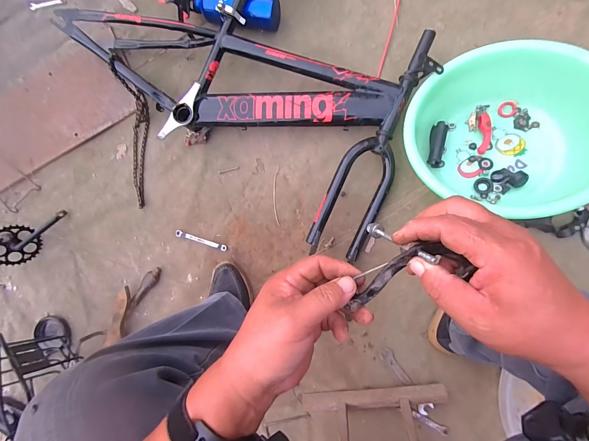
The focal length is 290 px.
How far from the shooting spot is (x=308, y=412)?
681 millimetres

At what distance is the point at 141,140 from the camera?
771 mm

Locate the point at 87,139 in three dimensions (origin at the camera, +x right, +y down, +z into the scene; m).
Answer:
(-0.549, -0.214, 0.773)

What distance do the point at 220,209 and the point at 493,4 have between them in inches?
32.00

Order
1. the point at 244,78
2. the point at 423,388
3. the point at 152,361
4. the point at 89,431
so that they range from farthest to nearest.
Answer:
the point at 244,78, the point at 423,388, the point at 152,361, the point at 89,431

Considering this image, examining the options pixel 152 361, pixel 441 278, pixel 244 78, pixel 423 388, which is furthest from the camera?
pixel 244 78

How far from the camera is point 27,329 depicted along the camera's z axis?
797 mm

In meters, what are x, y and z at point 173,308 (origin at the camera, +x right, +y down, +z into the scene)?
(-0.309, 0.225, 0.742)

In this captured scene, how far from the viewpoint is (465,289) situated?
0.206m

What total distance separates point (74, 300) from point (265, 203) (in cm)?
58.8

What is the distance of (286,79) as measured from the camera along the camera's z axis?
2.382 feet

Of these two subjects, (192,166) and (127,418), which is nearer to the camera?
(127,418)

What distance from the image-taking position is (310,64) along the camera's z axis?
0.658 m

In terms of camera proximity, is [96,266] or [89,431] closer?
[89,431]

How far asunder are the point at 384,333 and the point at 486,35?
0.734m

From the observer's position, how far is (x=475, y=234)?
0.645ft

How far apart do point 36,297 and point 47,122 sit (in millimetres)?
469

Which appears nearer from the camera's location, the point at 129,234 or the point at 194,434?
the point at 194,434

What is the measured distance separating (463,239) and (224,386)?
20.9 cm

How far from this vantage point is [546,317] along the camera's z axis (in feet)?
0.578

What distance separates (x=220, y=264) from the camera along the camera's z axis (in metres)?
0.722

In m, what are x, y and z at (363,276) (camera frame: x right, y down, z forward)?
(0.060, 0.049, 0.253)

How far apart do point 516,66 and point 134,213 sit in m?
0.944
